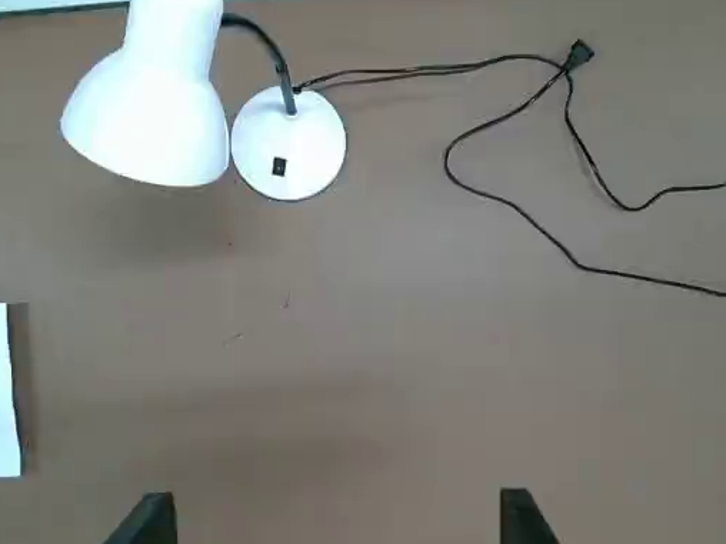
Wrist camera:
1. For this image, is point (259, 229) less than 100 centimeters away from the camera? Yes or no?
yes
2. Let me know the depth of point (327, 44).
69.2 centimeters
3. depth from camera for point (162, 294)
68.0 centimeters
